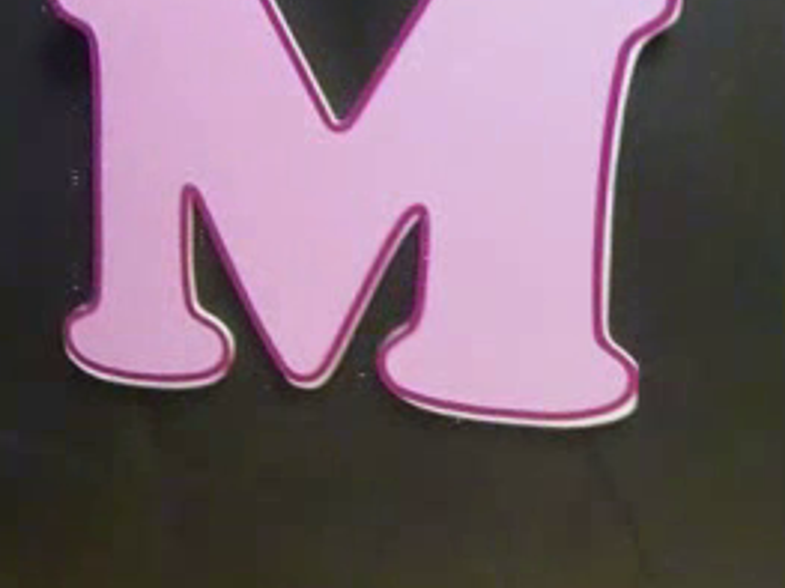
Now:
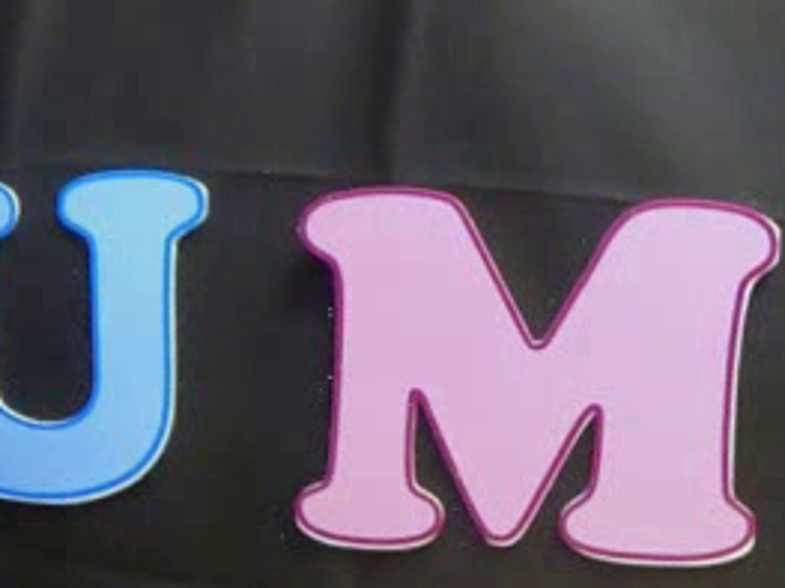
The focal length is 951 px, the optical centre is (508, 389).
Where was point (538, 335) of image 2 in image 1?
[342, 112]
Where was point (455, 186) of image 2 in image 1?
out of view
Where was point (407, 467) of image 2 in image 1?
[185, 283]
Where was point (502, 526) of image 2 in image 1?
[305, 363]
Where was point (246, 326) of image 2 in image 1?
[8, 121]
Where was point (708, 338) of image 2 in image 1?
[577, 119]
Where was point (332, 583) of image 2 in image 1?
[124, 432]
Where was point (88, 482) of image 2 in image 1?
out of view
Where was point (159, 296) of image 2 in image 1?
out of view
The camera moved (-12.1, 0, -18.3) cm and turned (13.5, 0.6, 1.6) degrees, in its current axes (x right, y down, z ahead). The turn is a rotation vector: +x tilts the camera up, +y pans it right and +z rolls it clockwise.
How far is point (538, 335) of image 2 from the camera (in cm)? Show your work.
Match in image 1: (342, 112)
Lens distortion: too large to triangulate
Depth ~ 70.3 cm
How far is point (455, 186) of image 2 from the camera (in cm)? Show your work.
Match in image 1: out of view, so can't triangulate
Depth ~ 69.1 cm
